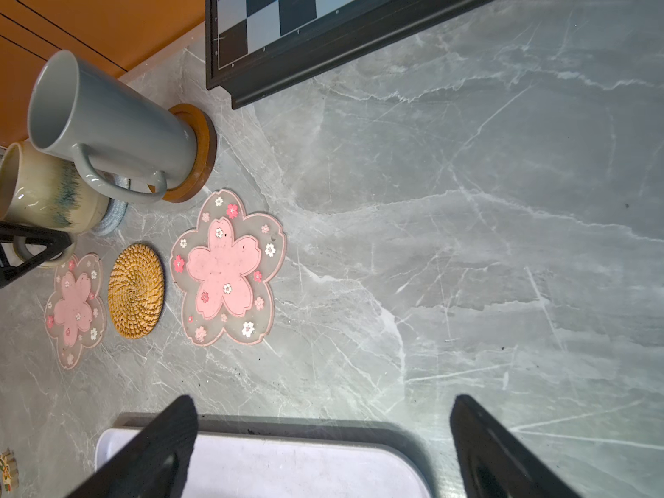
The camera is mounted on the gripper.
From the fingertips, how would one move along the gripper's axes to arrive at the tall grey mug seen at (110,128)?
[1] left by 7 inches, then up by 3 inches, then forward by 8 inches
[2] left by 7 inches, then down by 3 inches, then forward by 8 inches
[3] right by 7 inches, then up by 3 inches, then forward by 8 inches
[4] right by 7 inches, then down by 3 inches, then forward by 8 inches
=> [1] left by 7 inches, then up by 3 inches, then forward by 8 inches
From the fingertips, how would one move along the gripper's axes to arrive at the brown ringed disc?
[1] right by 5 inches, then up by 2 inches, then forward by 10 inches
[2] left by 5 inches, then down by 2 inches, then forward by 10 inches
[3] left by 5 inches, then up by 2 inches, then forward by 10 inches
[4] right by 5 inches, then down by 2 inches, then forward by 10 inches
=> [3] left by 5 inches, then up by 2 inches, then forward by 10 inches
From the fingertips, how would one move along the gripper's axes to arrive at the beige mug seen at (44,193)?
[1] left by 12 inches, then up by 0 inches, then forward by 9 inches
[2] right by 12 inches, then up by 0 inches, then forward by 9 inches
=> [1] left by 12 inches, then up by 0 inches, then forward by 9 inches
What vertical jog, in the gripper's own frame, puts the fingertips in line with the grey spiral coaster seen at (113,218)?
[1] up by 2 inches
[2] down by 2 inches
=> [2] down by 2 inches
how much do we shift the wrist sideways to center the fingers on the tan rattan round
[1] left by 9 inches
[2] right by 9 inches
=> [1] left by 9 inches
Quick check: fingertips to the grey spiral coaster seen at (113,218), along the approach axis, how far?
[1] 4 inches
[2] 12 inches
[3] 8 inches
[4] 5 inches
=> [2] 12 inches
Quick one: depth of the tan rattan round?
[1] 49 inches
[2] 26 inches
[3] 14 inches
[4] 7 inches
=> [3] 14 inches
